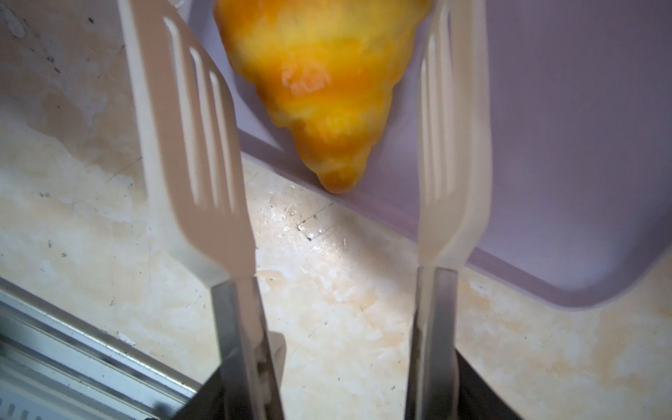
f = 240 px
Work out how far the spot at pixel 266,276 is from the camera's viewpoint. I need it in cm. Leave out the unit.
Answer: 15.6
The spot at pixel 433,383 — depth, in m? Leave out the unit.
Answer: 0.062
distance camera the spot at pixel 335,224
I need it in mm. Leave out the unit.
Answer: 144
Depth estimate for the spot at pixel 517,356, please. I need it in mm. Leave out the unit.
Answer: 169
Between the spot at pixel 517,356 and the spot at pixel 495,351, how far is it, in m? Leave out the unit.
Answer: 0.017
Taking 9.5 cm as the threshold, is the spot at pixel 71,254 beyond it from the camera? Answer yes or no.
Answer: yes
